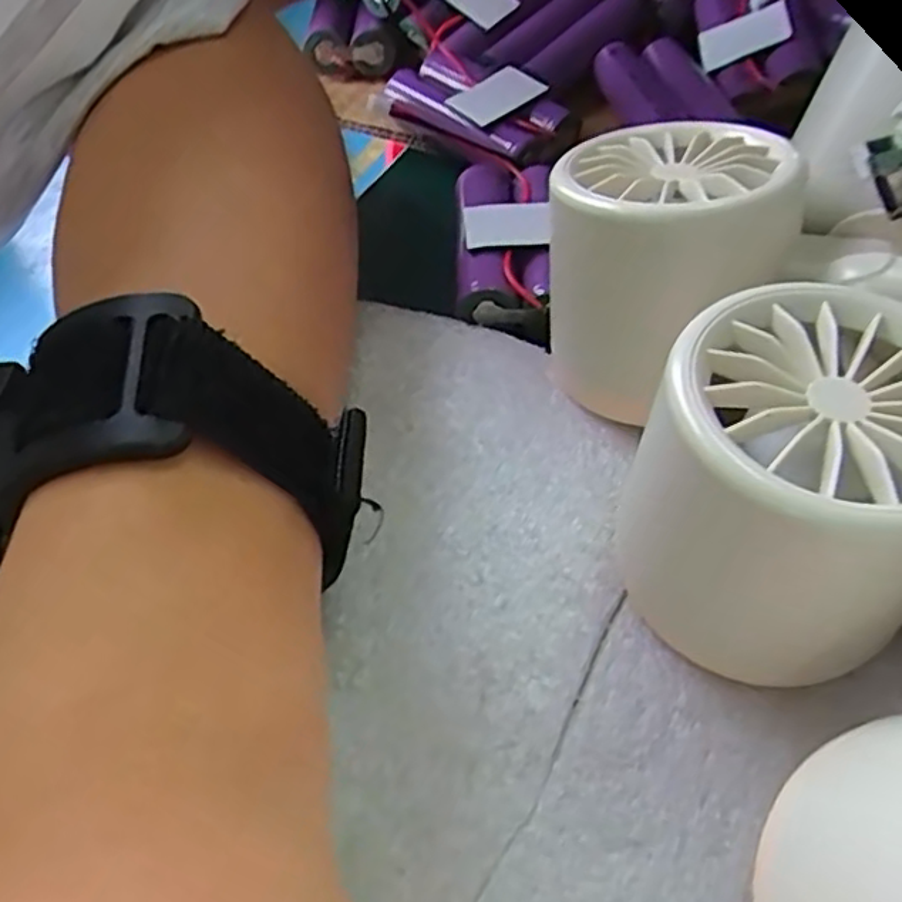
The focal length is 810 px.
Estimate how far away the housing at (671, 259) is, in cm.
19.3
